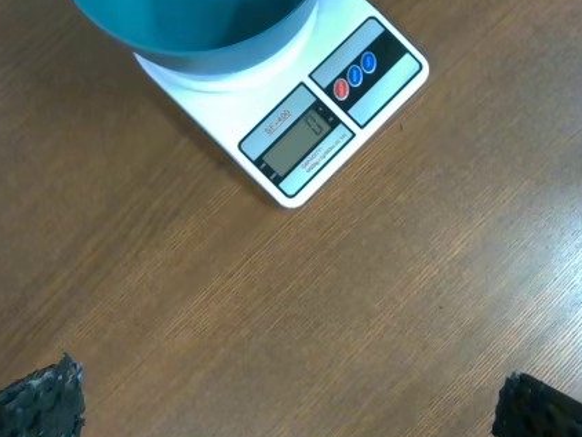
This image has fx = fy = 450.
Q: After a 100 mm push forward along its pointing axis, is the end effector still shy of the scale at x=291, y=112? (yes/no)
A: Yes.
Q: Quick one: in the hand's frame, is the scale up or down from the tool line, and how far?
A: Up 9 mm.
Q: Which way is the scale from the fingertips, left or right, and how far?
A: Left 4 mm.
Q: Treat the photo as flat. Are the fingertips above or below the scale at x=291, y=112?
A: Below.
